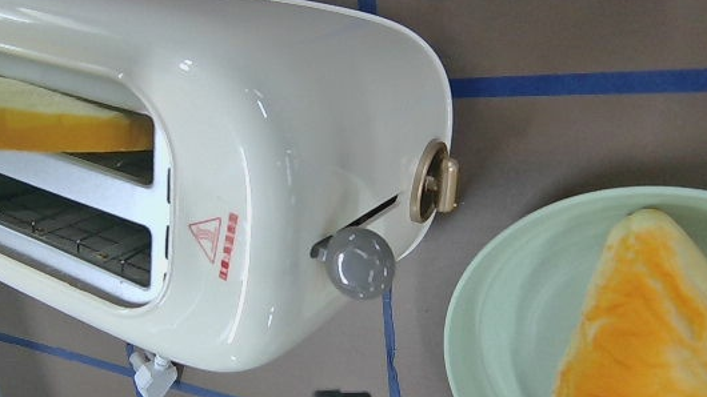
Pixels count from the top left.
Grasp planning: width of the grey knob at (360, 256)? Report lengths in inches.
Answer: ~0.9 inches
From this vantage point, how far off is the grey knob at (360, 256)? Report lengths in inches.
Answer: ~7.7 inches
Work out how far the toaster at (298, 113) is from the camera's viewpoint. Report lengths in inches.
Answer: ~7.9 inches
Please give distance of the toaster at (298, 113) from the grey knob at (360, 256). Report lengths in inches.
Answer: ~2.0 inches
